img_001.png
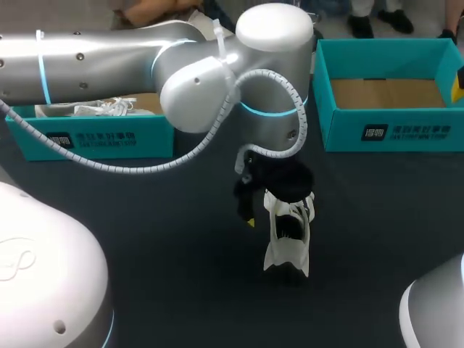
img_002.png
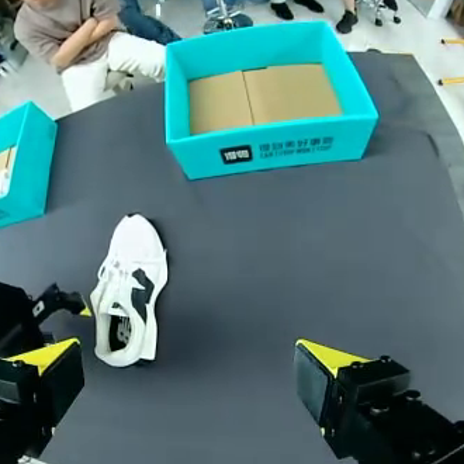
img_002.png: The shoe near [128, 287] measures 121 millimeters across.
